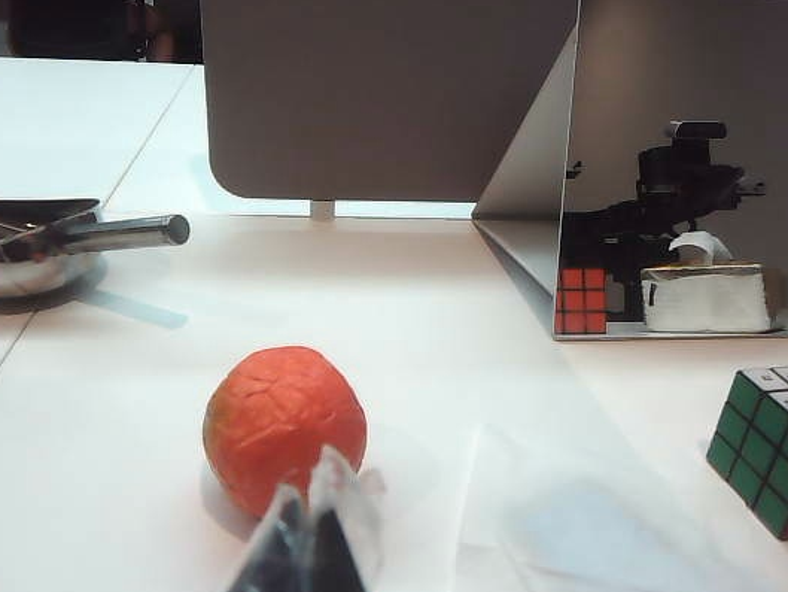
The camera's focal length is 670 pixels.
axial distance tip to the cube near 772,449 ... 0.172 m.
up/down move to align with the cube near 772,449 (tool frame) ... 0.153 m down.
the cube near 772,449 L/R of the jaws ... Right.
